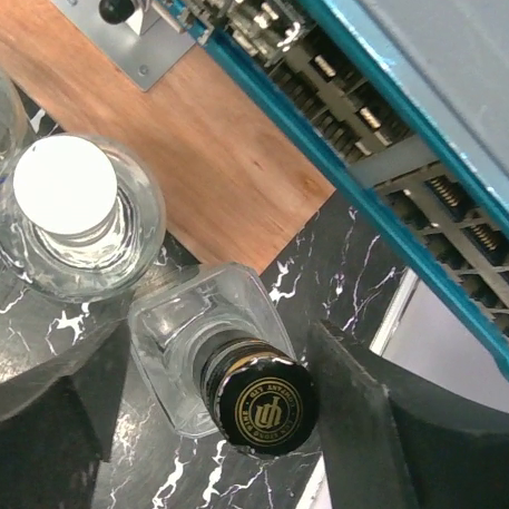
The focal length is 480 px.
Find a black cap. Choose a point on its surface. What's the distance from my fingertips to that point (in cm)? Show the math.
Where the fingertips would meet: at (217, 326), depth ≈ 14.9 cm
Black cap: at (260, 393), depth ≈ 11.9 cm
Ahead = object depth - fingertip depth = 11.9 - 14.9 = -3.0 cm
Right of the fingertips ≈ 1.1 cm
Down from the fingertips ≈ 1.3 cm
Straight-line distance = √(ahead² + right² + down²) = √((-3.0)² + 1.1² + 1.3²) = 3.4 cm
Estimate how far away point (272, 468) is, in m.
0.424
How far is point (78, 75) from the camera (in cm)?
37.4
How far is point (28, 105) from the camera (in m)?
0.379
